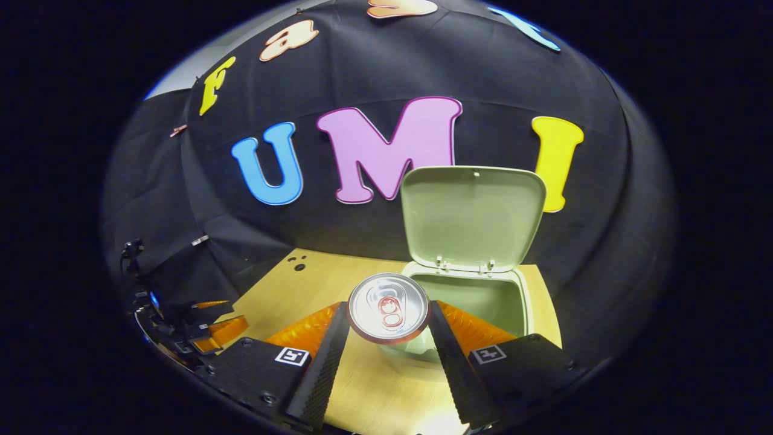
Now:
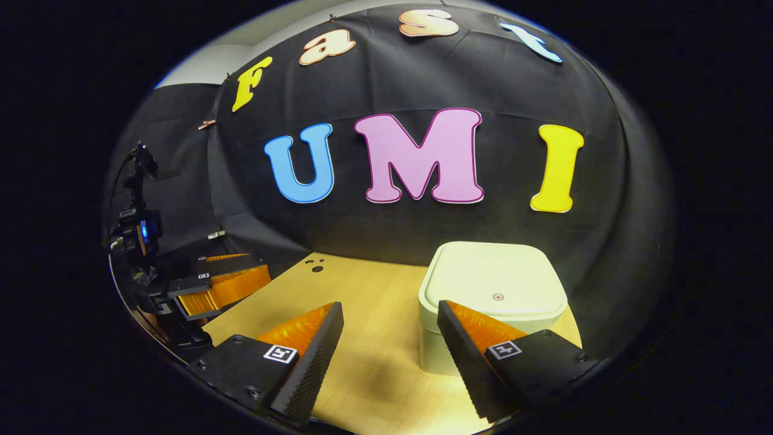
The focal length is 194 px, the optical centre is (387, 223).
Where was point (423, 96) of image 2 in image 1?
[393, 85]
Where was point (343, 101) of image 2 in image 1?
[304, 97]
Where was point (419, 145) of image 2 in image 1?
[389, 141]
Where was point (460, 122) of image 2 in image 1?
[436, 113]
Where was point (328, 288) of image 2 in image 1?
[311, 287]
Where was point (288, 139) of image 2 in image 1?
[253, 141]
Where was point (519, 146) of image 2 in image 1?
[508, 140]
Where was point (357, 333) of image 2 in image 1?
hidden
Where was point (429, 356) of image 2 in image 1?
[398, 369]
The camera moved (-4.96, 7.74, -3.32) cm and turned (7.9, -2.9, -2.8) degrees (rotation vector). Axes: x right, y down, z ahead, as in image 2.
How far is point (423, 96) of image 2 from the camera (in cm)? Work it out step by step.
Match in image 1: (393, 85)
Lens distortion: too large to triangulate
Depth by eye ≈ 40.5 cm
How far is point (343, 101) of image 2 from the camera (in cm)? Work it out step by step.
Match in image 1: (304, 97)
Lens distortion: too large to triangulate
Depth by eye ≈ 46.9 cm
